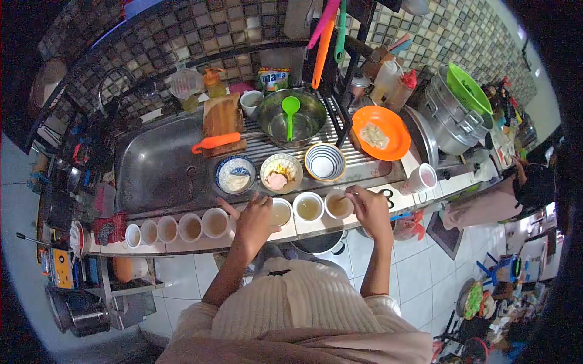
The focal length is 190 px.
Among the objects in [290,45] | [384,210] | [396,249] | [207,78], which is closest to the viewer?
[384,210]

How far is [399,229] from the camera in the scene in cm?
122.5

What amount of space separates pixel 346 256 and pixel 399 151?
0.96 metres

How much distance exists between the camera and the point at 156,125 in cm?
63.9

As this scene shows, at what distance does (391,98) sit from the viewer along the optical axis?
585 millimetres

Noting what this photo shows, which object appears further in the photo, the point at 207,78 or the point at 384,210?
the point at 207,78

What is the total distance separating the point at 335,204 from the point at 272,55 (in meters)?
0.50

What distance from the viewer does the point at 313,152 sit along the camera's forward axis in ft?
1.70

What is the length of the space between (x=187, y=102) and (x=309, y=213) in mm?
620

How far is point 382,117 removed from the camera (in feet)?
1.85

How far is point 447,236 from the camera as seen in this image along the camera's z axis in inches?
48.12

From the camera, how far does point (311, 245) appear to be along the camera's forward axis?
3.965 ft

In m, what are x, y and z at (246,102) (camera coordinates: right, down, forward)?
(-0.120, -0.272, 0.545)

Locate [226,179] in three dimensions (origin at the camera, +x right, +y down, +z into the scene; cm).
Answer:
(-16.4, -2.3, 51.9)

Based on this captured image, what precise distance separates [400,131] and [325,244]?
2.820 feet

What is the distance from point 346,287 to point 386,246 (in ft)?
0.39

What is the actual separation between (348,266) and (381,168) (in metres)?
1.04

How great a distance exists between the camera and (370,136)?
1.868 feet

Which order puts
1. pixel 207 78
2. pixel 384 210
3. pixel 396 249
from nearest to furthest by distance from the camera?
pixel 384 210 < pixel 207 78 < pixel 396 249

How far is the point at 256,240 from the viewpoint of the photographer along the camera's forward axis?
1.013 feet

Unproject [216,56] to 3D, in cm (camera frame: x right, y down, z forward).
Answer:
(-23.2, -44.8, 49.0)

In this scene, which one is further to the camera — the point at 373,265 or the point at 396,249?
the point at 396,249
